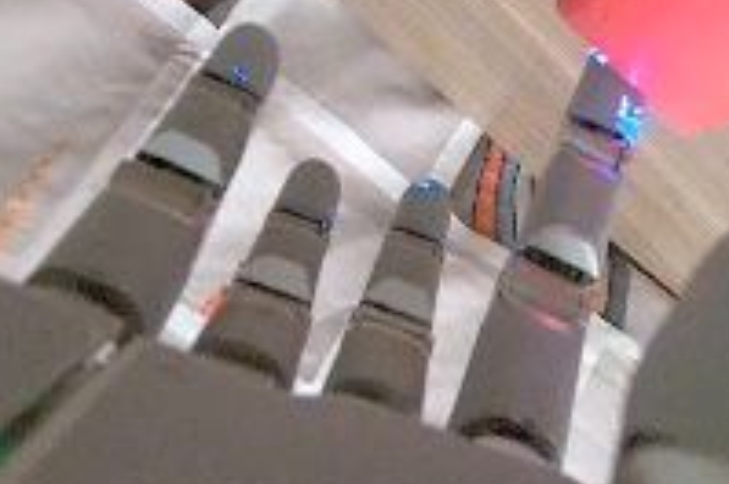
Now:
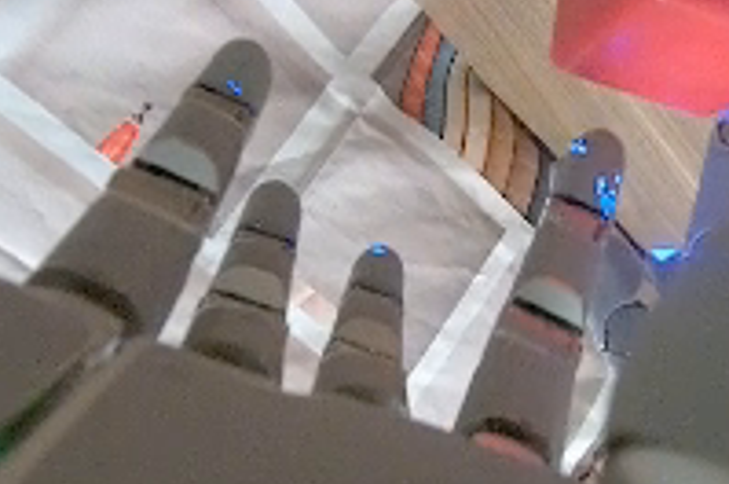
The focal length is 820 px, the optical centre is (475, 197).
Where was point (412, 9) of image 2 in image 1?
[474, 132]
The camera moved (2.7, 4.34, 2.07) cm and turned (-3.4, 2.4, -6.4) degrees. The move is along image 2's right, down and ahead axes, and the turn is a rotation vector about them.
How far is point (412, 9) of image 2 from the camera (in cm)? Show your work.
In image 1: (474, 132)
Lens distortion: small, but non-square pixels can throw off triangulation
Depth by eye ≈ 59.9 cm
